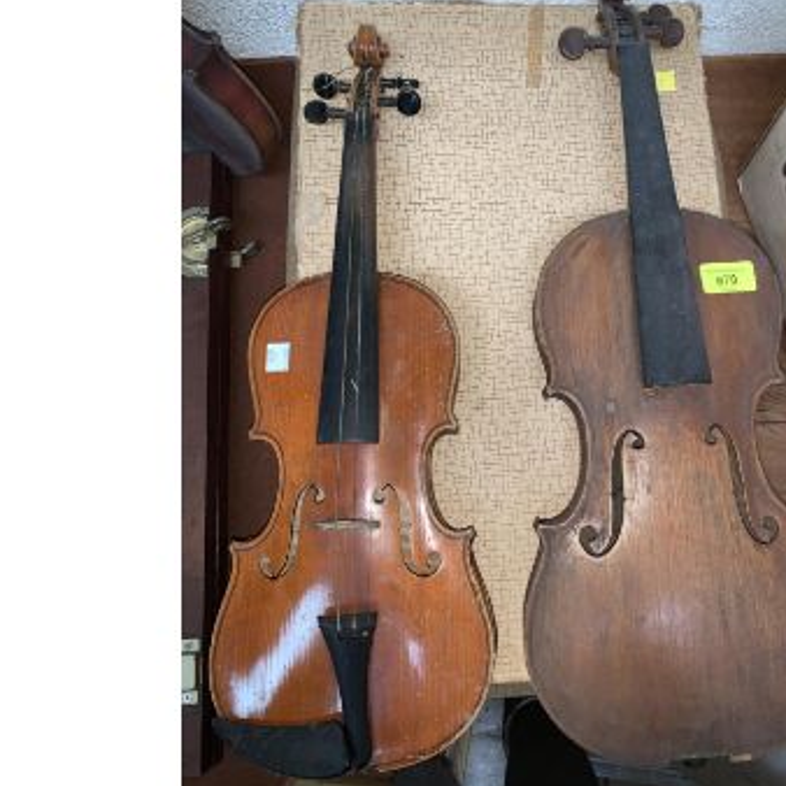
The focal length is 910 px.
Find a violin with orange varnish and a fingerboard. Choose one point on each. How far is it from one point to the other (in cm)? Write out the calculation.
Violin with orange varnish: pixel (349, 501), depth ≈ 68.1 cm
Fingerboard: pixel (352, 298), depth ≈ 70.5 cm
Difference across the image ≈ 15.4 cm
Depth difference = 70.5 - 68.1 = 2.4 cm
Distance = sqrt(difference across the image^2 + depth difference^2) = sqrt(15.4^2 + 2.4^2) = 15.6 cm
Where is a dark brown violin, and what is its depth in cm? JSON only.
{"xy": [673, 470], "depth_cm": 66.3}
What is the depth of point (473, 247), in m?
0.846
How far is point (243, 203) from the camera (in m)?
0.988
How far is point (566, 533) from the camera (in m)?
0.655
